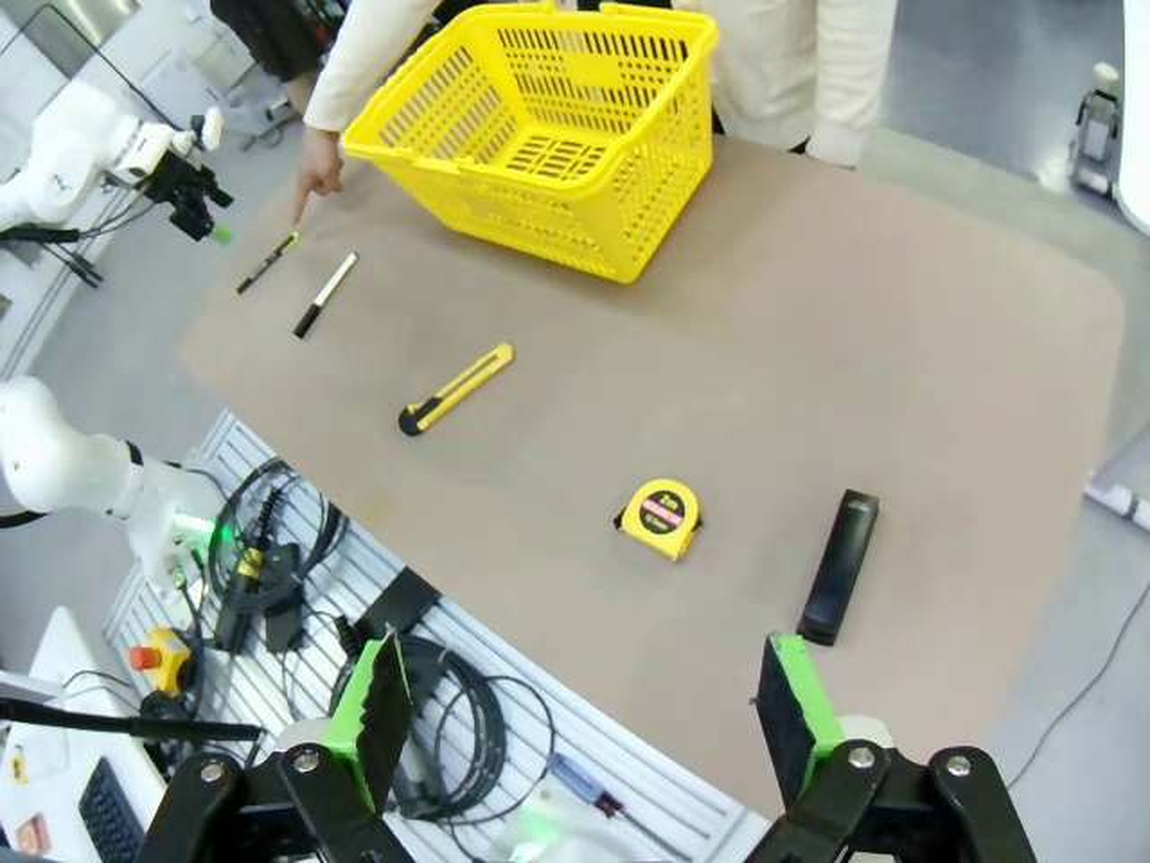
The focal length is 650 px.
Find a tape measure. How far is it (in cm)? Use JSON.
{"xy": [660, 516], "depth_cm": 53.5}
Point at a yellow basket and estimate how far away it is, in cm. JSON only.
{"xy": [548, 130], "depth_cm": 78.2}
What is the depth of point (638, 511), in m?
0.543
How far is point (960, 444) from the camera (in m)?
0.491
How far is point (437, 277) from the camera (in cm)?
75.9
